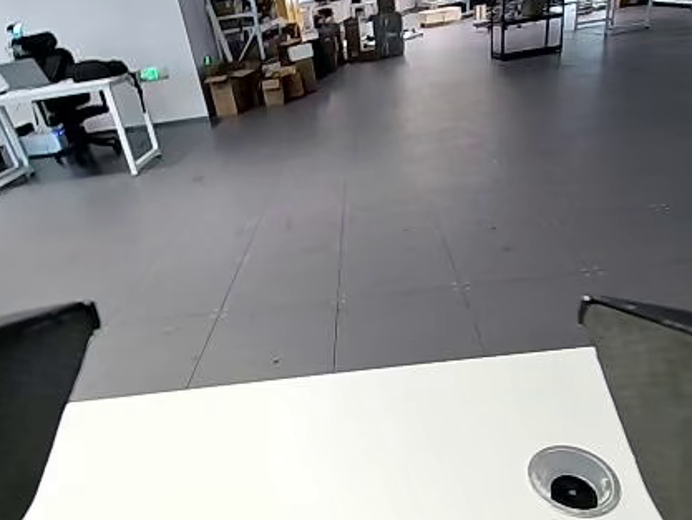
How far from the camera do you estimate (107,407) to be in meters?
0.55

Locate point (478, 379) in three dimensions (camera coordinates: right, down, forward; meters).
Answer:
(0.131, 0.118, 0.479)

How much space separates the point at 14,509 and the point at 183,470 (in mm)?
410

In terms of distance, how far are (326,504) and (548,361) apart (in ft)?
0.85

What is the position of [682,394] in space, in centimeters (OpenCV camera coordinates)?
(4.6, 1.8, 6.4)

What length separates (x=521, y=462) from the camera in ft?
1.26

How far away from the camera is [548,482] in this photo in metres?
0.36

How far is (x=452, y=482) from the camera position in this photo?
0.38 metres

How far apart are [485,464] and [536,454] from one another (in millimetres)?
43

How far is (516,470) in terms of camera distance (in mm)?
378

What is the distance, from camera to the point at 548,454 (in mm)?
387

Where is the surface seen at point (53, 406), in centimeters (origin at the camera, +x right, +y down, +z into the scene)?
(-5.0, 2.5, 8.8)

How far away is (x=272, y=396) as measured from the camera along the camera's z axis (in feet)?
1.69

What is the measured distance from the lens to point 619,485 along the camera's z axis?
349 mm

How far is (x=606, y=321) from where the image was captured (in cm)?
8.5

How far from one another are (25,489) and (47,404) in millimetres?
14
